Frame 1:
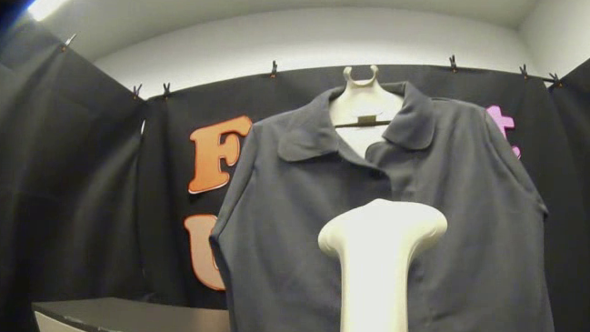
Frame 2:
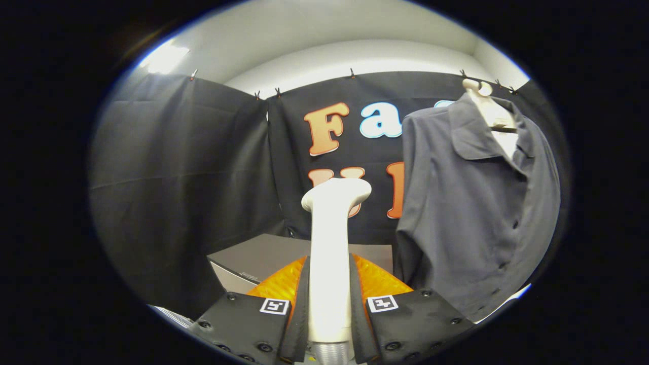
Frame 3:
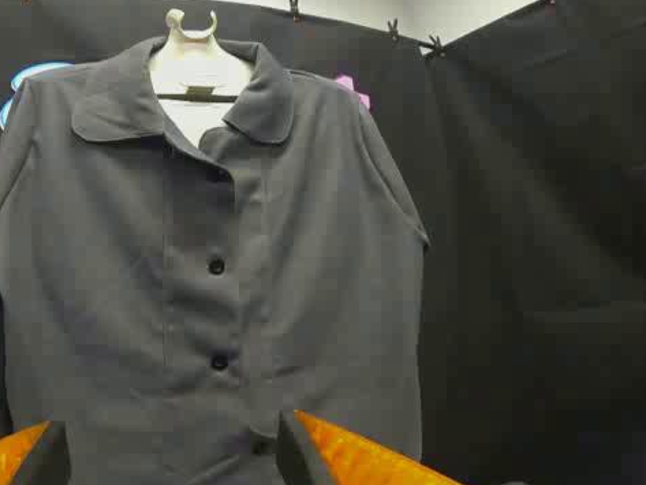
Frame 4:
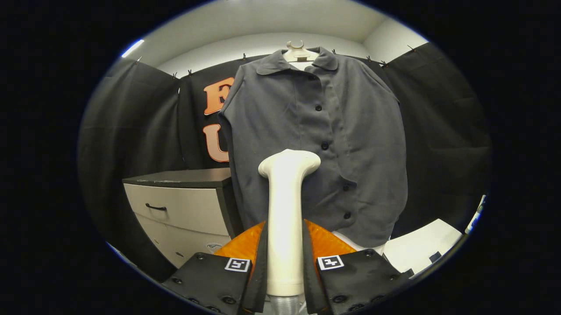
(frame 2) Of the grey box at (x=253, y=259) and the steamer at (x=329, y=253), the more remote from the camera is the grey box.
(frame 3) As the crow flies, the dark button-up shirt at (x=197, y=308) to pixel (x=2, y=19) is 1.14 meters.
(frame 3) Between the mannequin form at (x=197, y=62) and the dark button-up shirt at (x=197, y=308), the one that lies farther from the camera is the mannequin form.
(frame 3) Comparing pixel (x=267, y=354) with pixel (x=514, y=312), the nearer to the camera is pixel (x=267, y=354).
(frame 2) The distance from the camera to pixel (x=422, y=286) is 0.18 meters.
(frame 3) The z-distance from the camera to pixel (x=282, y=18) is 1.23 meters.
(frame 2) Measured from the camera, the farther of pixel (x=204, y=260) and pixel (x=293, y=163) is pixel (x=293, y=163).
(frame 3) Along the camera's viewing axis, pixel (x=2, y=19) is 0.83 meters out.
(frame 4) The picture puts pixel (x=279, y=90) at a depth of 0.30 meters.
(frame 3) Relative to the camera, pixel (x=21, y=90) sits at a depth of 0.37 meters.
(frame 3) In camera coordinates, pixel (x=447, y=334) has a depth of 1.34 meters.
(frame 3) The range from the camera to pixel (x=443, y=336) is 1.32 meters.
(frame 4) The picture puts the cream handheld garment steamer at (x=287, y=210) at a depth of 0.12 meters.
